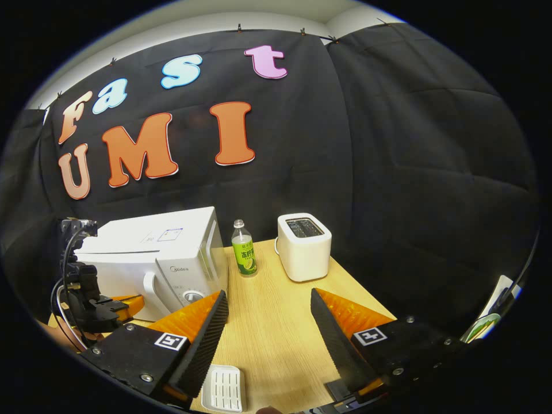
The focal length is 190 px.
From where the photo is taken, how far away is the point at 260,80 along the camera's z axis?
0.57 meters

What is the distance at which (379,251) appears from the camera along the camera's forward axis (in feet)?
2.42

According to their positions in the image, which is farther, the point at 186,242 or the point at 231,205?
the point at 231,205

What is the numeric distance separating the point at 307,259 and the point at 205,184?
1.580 feet

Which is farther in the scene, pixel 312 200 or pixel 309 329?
pixel 312 200

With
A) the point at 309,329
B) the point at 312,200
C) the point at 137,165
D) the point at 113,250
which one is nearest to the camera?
the point at 113,250

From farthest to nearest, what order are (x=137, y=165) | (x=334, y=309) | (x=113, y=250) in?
(x=137, y=165), (x=113, y=250), (x=334, y=309)

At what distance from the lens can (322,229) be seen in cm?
51.2

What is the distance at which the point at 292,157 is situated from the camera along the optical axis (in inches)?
28.03

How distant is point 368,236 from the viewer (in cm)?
78.6

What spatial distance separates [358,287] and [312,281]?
0.14 metres

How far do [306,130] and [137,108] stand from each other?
72.7 centimetres

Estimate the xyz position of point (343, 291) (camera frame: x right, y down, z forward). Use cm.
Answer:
(19.6, 26.8, 44.4)

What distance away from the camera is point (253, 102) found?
601mm

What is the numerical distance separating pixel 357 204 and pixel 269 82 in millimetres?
737

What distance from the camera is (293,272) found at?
492 millimetres

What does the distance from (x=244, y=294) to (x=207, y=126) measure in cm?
66.7

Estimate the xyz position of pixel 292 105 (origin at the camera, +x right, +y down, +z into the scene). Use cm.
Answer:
(7.6, -47.0, 64.0)

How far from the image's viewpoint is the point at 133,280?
0.25m

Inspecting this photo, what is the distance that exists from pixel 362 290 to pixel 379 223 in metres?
0.41

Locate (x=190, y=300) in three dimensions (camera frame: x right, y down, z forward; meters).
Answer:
(-0.169, 0.212, 0.292)

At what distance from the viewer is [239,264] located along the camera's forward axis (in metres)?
0.54
